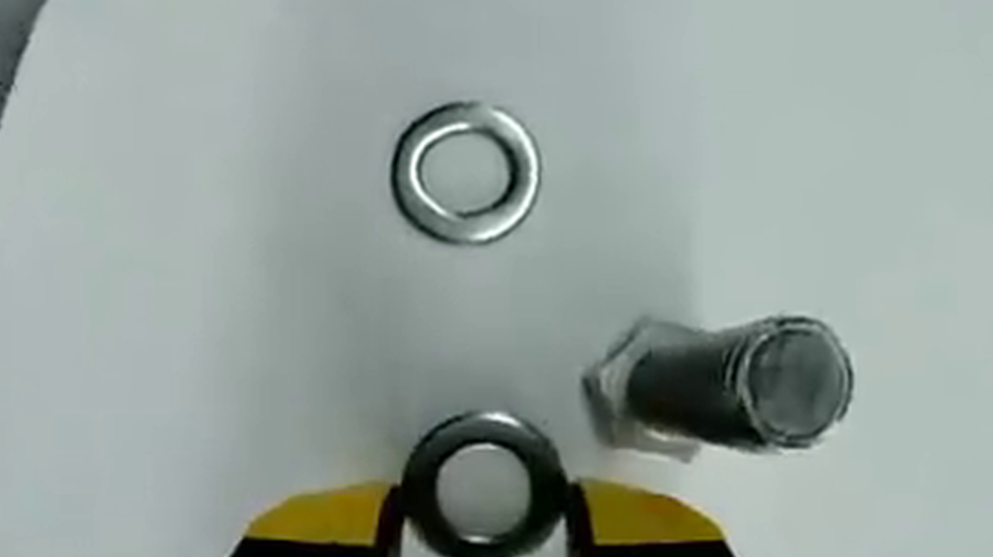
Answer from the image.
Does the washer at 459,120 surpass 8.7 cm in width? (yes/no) No.
